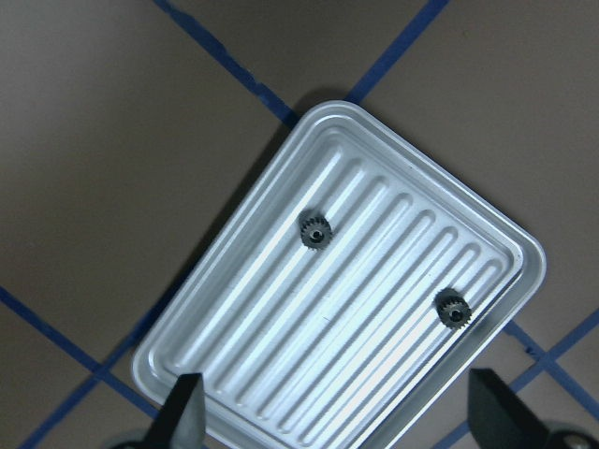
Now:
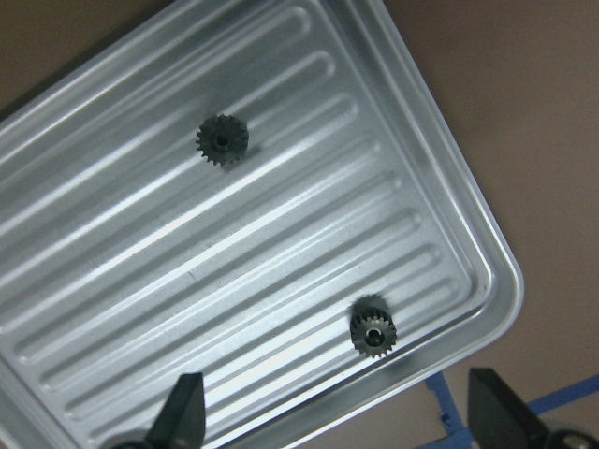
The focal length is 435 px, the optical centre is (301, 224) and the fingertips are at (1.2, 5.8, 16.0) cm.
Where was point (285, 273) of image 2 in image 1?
[383, 295]
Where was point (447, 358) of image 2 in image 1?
[511, 311]
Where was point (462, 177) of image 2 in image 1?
[470, 196]
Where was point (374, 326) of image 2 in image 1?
[453, 308]
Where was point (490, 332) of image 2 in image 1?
[533, 284]
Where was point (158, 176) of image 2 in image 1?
[284, 267]
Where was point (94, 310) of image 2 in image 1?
[274, 360]
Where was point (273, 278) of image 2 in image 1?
[376, 301]
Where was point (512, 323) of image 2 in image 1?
[544, 273]
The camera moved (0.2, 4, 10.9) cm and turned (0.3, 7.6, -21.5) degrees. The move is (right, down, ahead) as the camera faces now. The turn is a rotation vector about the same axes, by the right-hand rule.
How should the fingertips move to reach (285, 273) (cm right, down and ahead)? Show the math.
Match in image 1: (383, 295)
Lens distortion: small
Corrected for the turn = (383, 295) rotated by (-0.3, -7.6, 21.5) degrees = (294, 311)
Shift in y = 311 - 273 = 38 px
Pixels from centre = 311 - 224 = 87 px
Depth = (focal length * move down - pixels from centre * move ahead) / shift = (435 * 4 - 87 * 10.9) / 38 = (1740 - 948.3) / 38 = 791.7 / 38 = 20.8 cm
Right of the camera = (x - centre x) * depth / focal length = (285 - 301) * 20.8 / 435 = -0.8 cm
Down from the camera = (y - centre y) * depth / focal length = (273 - 224) * 20.8 / 435 = 2.3 cm
From the fingertips = (right, down, depth) - fingertips = (-0.8, 2.3, 20.8) - (1.2, 5.8, 16.0) = (-2.0, -3.5, 4.8) cm
Would closing now pinch that exact spot? no
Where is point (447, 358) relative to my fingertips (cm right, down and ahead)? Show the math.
Match in image 1: (511, 311)
Lens distortion: small
Corrected for the turn = (511, 311) rotated by (-0.3, -7.6, 21.5) degrees = (401, 367)
Shift in x = 401 - 447 = -46 px
Pixels from centre = 401 - 301 = 100 px
Depth = (focal length * move right - pixels from centre * move ahead) / shift = (435 * 0.2 - 100 * 10.9) / (-46) = (87 - 1090) / (-46) = -1003 / (-46) = 21.8 cm
Right of the camera = (x - centre x) * depth / focal length = (447 - 301) * 21.8 / 435 = 7.3 cm
Down from the camera = (y - centre y) * depth / focal length = (358 - 224) * 21.8 / 435 = 6.7 cm
From the fingertips = (right, down, depth) - fingertips = (7.3, 6.7, 21.8) - (1.2, 5.8, 16.0) = (6.1, 0.9, 5.8) cm
Would closing now pinch that exact spot? no
